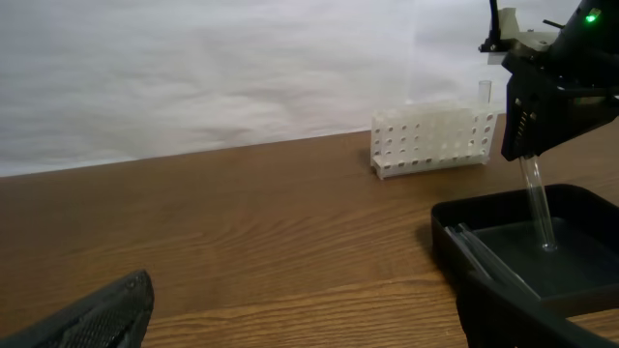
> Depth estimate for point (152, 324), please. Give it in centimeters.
Depth: 28.7 centimeters.
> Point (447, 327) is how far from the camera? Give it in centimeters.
Estimated at 26.2 centimeters.
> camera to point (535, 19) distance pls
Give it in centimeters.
Approximately 58.2 centimeters.
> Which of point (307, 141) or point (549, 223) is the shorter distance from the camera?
Point (549, 223), it seems.
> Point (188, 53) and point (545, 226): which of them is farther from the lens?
Point (188, 53).
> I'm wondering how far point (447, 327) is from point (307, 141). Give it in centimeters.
approx 42.7 centimeters
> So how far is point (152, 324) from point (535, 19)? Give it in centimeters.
Roughly 77.5 centimeters in a straight line.
